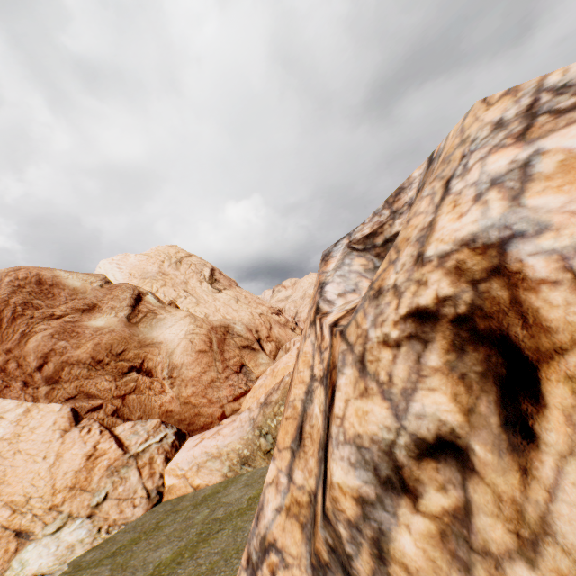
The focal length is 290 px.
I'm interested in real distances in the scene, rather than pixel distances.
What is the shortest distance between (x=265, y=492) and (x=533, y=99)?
6.96 meters

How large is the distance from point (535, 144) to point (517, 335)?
195cm

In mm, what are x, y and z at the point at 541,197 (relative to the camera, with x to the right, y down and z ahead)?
(2232, -797, 2537)

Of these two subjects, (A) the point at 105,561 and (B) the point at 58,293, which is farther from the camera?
(B) the point at 58,293

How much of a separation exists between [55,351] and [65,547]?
29.3 feet

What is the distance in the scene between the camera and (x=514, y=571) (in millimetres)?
2209

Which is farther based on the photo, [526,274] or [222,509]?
[222,509]

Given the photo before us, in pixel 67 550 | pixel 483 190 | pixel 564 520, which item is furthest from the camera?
pixel 67 550

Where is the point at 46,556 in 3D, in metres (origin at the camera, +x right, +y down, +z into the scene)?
(-7.89, 8.77, 9.40)

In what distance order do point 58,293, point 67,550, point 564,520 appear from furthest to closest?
1. point 58,293
2. point 67,550
3. point 564,520

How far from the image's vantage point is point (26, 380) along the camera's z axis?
47.0ft

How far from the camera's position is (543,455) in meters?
2.14

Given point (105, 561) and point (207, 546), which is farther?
point (105, 561)

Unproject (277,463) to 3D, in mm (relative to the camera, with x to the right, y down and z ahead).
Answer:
(-190, 3217, 5293)

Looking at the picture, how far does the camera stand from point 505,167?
299 cm

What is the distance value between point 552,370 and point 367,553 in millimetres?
2754

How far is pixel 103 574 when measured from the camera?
25.1 feet

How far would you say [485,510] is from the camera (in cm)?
243

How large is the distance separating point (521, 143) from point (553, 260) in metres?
1.50

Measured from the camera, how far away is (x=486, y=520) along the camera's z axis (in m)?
2.41

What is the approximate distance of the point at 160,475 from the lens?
43.1ft

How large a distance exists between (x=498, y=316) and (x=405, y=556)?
2.56 m

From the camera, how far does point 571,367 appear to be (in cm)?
208
